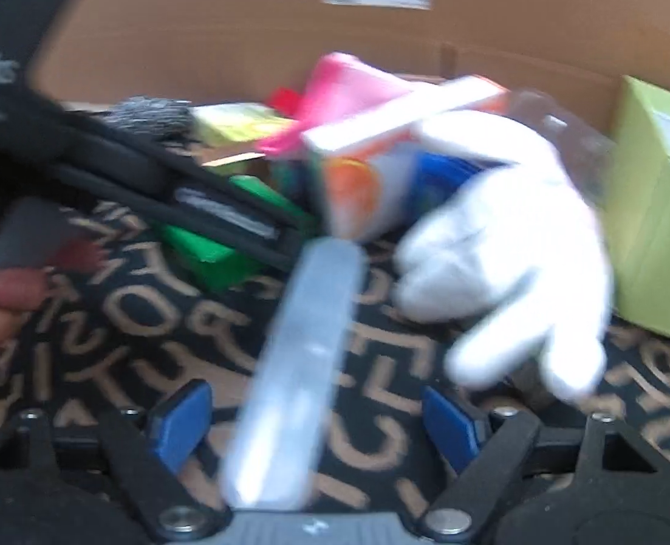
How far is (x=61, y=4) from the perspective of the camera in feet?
0.35

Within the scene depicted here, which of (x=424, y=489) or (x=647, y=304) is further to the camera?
(x=647, y=304)

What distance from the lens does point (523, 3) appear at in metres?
0.26

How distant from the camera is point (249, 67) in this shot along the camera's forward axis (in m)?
0.37

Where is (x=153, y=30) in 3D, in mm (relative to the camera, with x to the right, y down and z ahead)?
(-181, -247, 385)

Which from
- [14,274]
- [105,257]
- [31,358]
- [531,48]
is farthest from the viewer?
[531,48]

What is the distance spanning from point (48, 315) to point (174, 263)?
0.07m

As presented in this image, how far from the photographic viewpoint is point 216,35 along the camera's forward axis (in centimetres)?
36.5

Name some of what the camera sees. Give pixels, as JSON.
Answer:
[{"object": "translucent plastic tube", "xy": [301, 364]}, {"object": "green box", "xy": [215, 249]}]

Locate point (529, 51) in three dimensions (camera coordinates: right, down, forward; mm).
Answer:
(142, -160, 277)

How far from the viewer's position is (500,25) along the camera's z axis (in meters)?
0.28

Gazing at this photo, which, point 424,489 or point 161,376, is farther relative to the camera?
point 161,376

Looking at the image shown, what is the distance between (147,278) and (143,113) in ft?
0.59

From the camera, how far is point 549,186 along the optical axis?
18.1 centimetres

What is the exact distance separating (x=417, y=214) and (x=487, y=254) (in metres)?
0.07

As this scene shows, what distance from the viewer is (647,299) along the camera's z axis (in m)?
0.19

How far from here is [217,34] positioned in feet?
1.20

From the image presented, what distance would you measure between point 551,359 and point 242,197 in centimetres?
11.0
